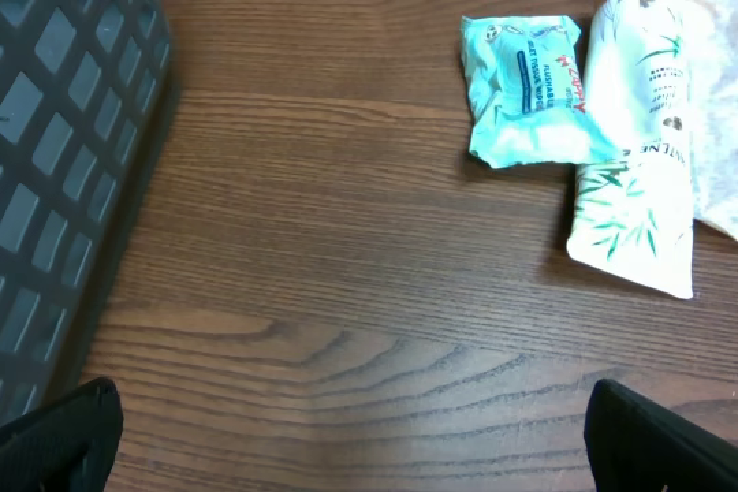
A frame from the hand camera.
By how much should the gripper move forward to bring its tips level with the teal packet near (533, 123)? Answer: 19 centimetres.
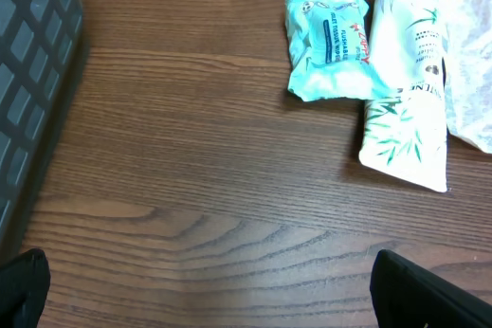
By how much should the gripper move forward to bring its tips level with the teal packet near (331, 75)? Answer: 18 centimetres.
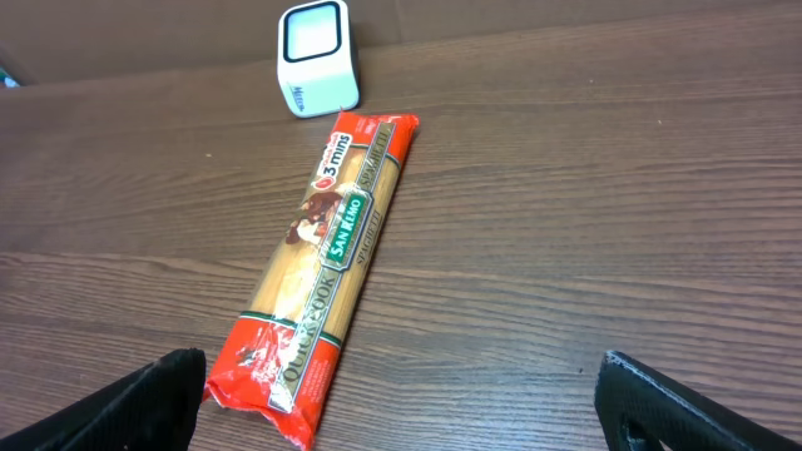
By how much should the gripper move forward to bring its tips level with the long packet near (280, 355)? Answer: 14 centimetres.
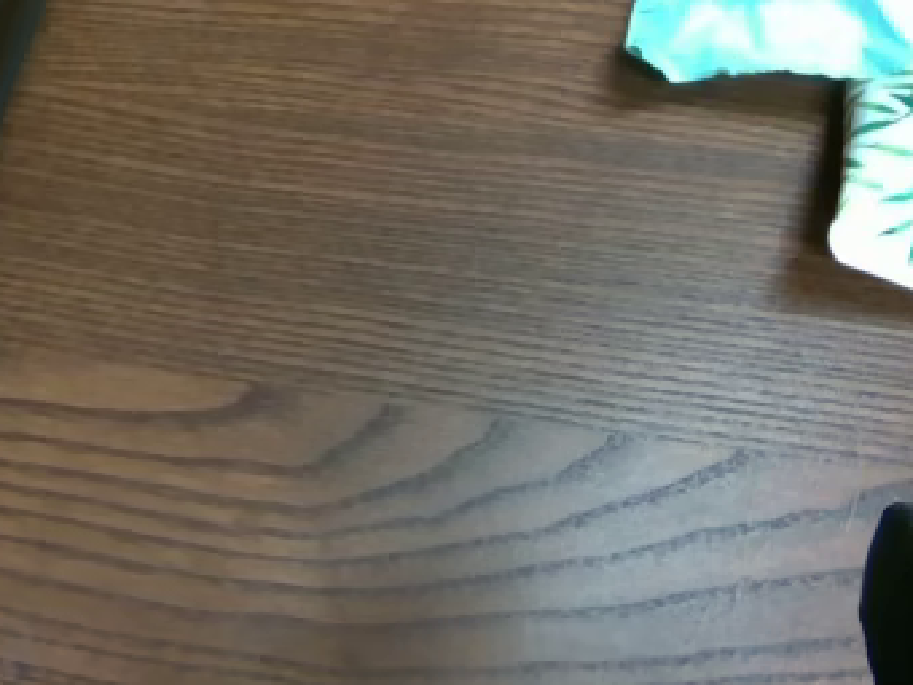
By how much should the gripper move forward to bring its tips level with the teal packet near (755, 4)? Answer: 18 centimetres.
